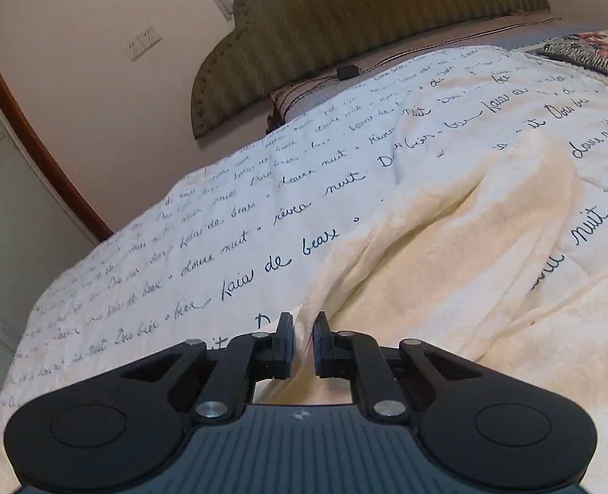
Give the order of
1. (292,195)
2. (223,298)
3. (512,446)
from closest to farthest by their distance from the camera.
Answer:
(512,446) → (223,298) → (292,195)

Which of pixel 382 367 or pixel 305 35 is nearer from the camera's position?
pixel 382 367

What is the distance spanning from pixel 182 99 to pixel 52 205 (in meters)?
0.86

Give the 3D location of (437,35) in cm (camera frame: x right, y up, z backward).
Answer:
(61.6, 97.9, -104.9)

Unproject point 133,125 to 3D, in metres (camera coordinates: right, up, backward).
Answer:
(-0.791, 0.570, -1.168)

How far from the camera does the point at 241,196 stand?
1.330ft

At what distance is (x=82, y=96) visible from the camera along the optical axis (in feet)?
3.36

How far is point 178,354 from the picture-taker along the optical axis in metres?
0.08

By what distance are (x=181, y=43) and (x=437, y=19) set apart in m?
1.15

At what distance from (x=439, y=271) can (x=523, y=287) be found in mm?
49

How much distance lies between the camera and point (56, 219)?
3.767ft

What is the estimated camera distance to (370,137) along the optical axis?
1.160 ft

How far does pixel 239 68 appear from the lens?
1.08 metres

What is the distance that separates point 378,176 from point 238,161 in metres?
0.32

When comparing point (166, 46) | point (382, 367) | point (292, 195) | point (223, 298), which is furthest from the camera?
point (166, 46)

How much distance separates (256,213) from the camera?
346mm

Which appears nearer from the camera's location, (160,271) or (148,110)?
(160,271)

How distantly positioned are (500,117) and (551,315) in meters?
0.24

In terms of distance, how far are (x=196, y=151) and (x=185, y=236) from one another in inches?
41.22

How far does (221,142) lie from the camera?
1.29 meters

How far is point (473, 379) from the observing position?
0.06m

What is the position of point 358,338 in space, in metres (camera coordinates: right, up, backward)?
(0.018, -0.030, -0.097)

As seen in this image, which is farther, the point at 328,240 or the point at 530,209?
the point at 328,240
